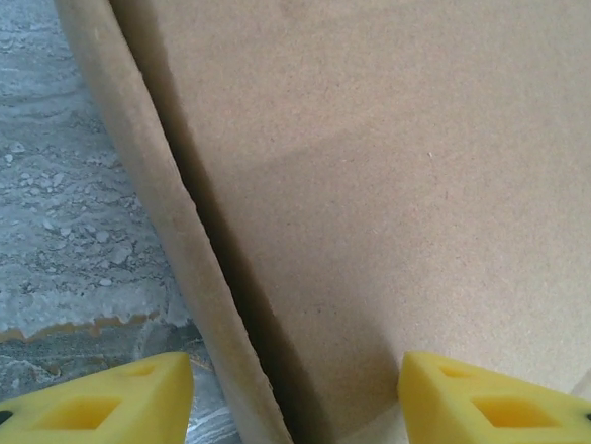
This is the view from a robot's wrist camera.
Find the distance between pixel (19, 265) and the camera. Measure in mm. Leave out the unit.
105

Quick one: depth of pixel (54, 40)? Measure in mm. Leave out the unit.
112

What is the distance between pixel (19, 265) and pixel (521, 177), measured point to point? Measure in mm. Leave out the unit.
147

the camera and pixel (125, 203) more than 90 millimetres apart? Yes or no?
yes

